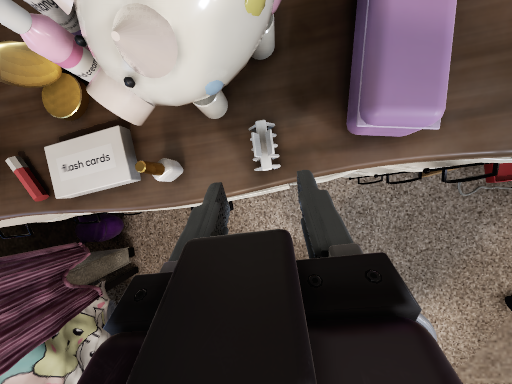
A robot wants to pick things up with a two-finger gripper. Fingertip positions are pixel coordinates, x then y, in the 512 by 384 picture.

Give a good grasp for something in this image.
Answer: [[17, 189], [46, 165]]

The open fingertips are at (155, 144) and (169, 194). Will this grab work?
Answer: Yes

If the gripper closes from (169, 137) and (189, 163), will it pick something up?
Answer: No

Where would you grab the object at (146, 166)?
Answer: [[144, 181], [175, 157]]

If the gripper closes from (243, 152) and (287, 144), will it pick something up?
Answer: Yes

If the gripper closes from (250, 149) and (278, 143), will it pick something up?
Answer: Yes

